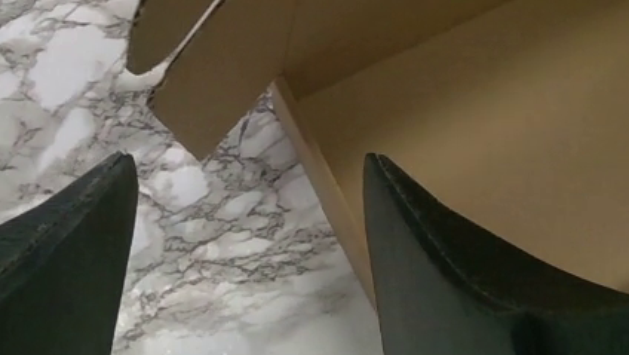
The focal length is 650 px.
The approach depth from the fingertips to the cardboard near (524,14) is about 193 mm.
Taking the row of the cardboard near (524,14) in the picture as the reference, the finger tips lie below it.
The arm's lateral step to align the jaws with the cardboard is 153 mm to the right.
